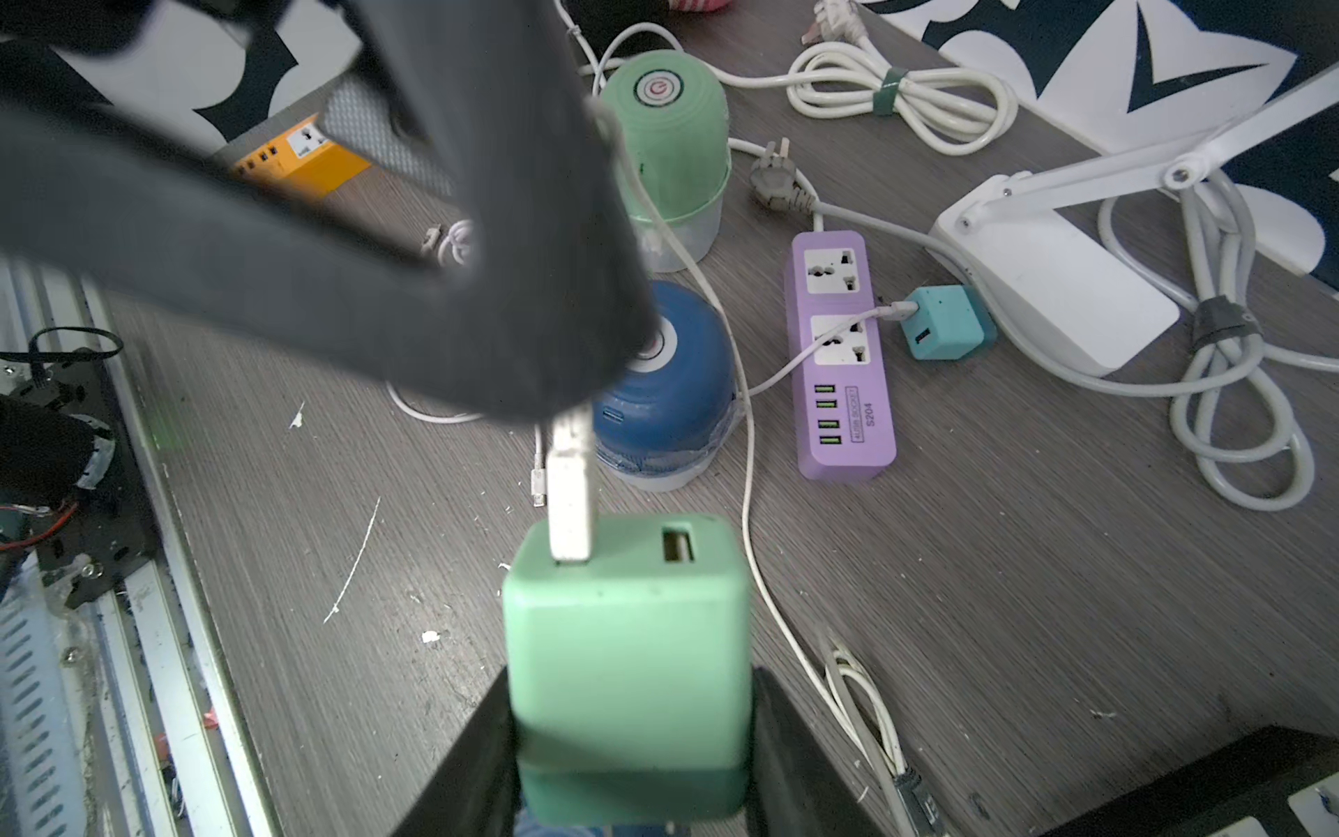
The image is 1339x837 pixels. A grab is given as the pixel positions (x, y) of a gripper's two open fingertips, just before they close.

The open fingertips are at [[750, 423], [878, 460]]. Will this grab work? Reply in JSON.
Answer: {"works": false, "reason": "off_balance"}

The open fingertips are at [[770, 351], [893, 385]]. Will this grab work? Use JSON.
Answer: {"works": true}

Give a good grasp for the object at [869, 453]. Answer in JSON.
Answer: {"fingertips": [[773, 352], [886, 362]]}

